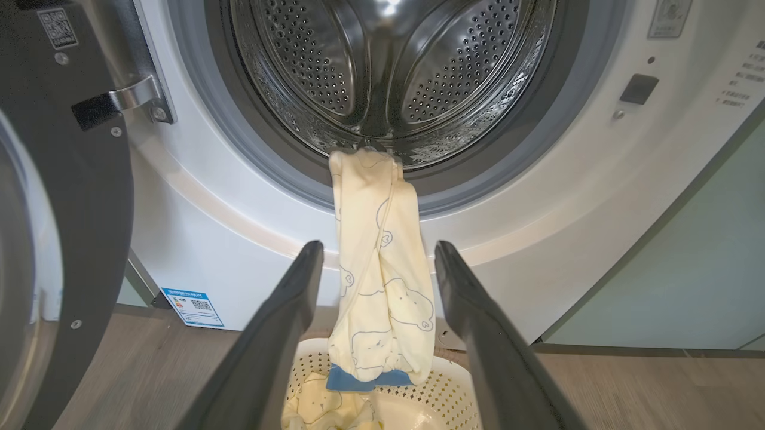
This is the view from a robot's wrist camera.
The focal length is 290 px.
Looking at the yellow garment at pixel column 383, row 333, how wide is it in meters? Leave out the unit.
0.10
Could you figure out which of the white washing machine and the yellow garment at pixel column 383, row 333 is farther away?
yellow garment
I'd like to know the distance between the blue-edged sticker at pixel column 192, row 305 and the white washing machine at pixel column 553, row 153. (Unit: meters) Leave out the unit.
0.53
